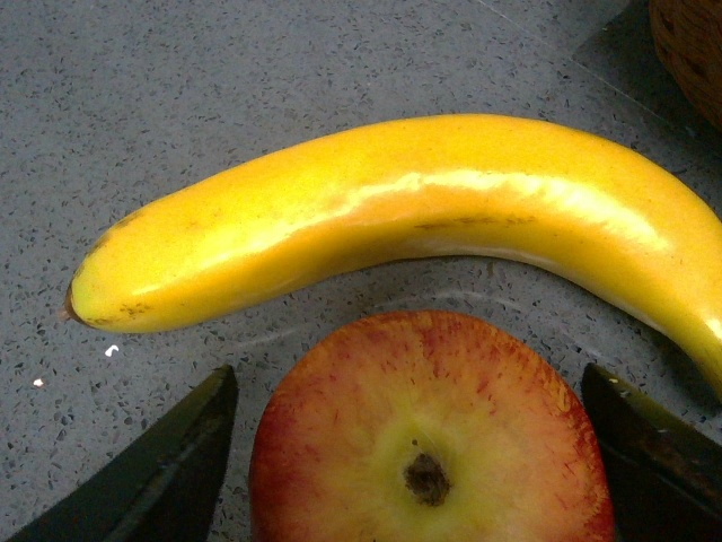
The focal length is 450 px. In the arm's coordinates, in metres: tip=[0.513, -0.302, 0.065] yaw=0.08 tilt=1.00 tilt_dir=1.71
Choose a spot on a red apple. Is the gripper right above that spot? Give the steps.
Red apple: at (429, 442)
Where the gripper would land: (400, 372)
Gap right in the image ≈ 0.004 m
Gap up in the image ≈ -0.018 m
Image right, in the arm's axes = (cos(yaw), sin(yaw)) = (cos(0.08), sin(0.08)) = (0.997, 0.080)
Image up, in the arm's axes = (-sin(yaw), cos(yaw)) = (-0.080, 0.997)
Move = gap right · image right + gap up · image up = 0.004 · (0.997, 0.080) + (-0.018) · (-0.080, 0.997) = (0.005, -0.018) m
Target = tip + move = (0.513, -0.302) + (0.005, -0.018) = (0.518, -0.320) m
Length of the move = √(0.005² + (-0.018)²) = 0.019 m
Lined up (within 0.02 m)? 0.019 < 0.02, so yes
